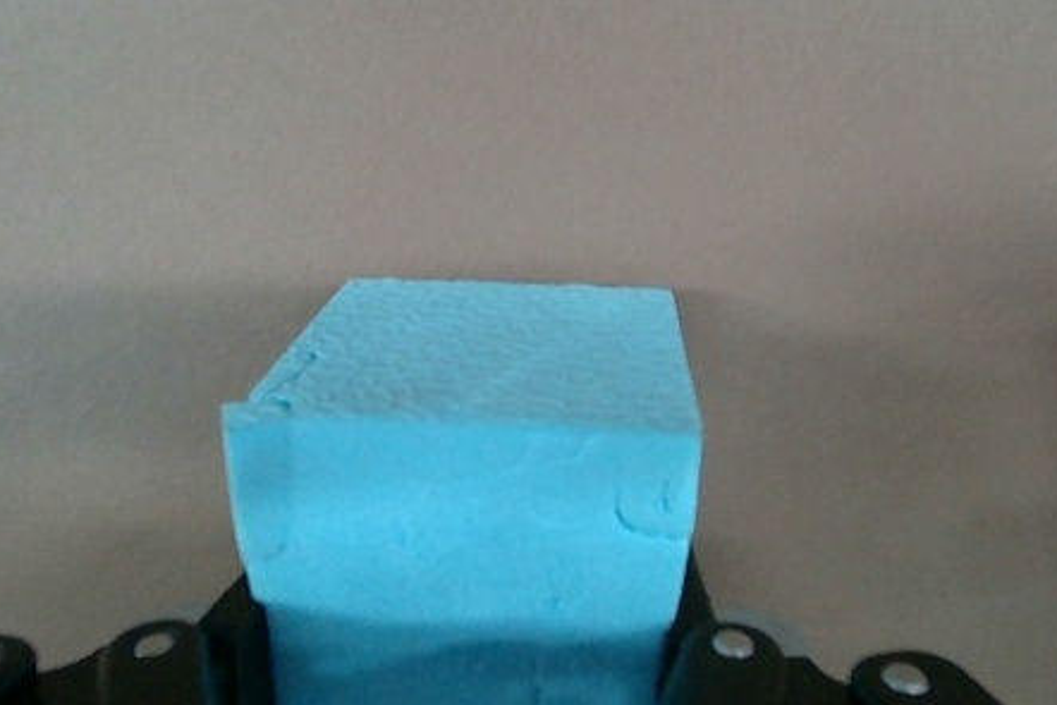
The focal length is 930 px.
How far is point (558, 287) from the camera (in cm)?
16.7
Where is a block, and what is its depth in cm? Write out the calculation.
Location: (465, 464)
Edge pixels: (237, 540), (689, 540)
Apparent size = 689 − 237 = 452 px
True size ≈ 5.5 cm
Distance from the camera = focal length × true size ÷ apparent size = 930 × 5.5 ÷ 452 = 11.3 cm
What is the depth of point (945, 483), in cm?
17.5
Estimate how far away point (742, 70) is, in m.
0.164
